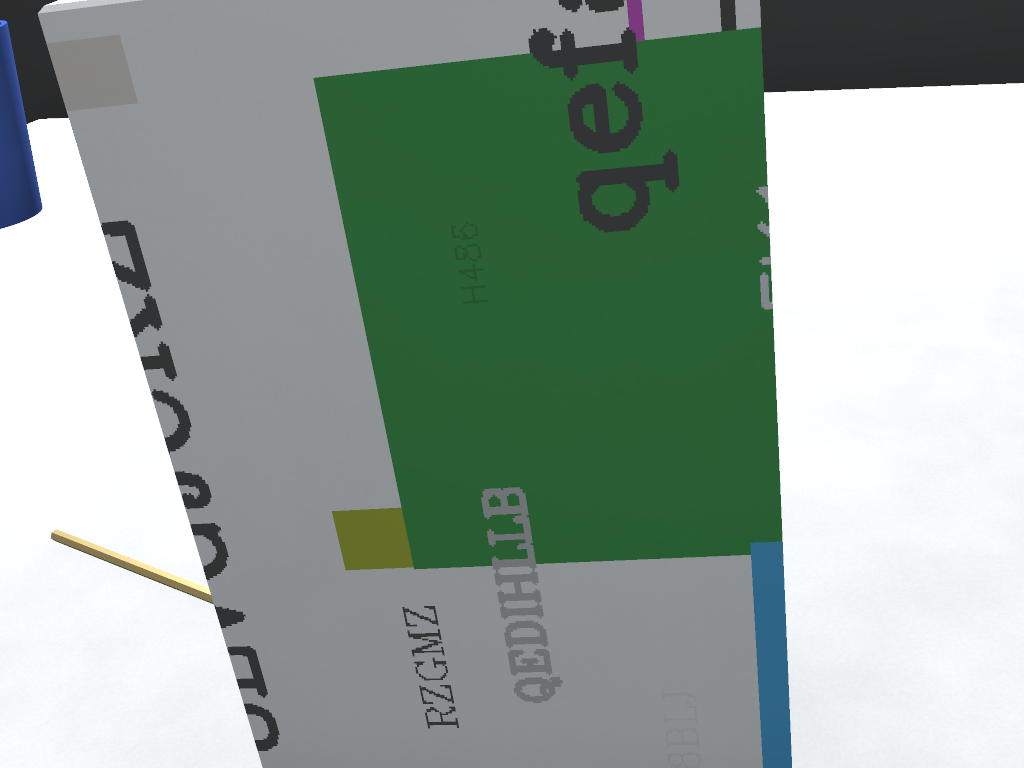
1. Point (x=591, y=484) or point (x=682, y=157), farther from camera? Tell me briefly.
Checking point (x=591, y=484) against point (x=682, y=157), the farther from the camera turns out to be point (x=591, y=484).
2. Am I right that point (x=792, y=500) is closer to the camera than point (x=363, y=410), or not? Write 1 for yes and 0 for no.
0
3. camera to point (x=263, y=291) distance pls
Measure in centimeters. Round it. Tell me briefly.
Looking through the camera, point (x=263, y=291) is about 18 centimeters away.
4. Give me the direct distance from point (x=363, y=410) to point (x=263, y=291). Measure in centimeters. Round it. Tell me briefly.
Between point (x=363, y=410) and point (x=263, y=291), the distance is 2 centimeters.
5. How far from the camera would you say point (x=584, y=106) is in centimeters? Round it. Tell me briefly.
In this image, the depth of point (x=584, y=106) is roughly 16 centimeters.
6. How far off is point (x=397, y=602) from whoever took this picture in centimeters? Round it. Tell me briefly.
The range from the camera to point (x=397, y=602) is 20 centimeters.
